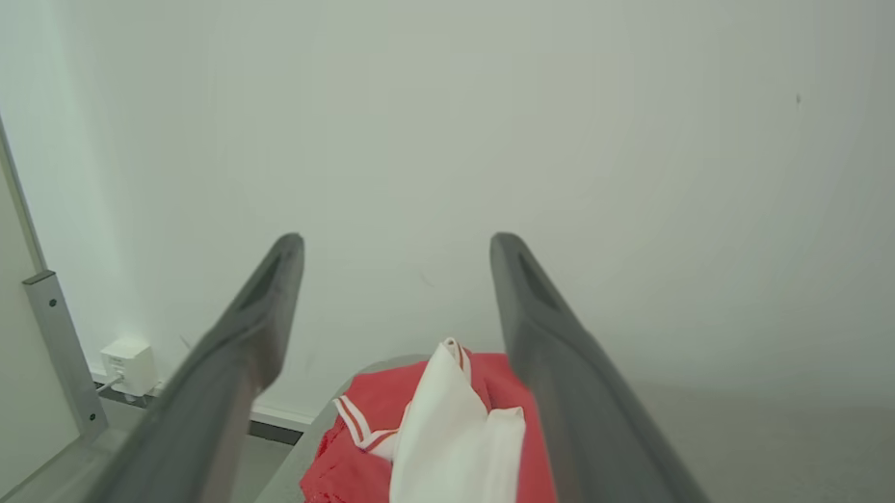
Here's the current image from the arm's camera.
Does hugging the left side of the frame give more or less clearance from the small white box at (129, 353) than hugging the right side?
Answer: less
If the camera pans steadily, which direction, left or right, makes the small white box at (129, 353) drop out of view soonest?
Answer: right
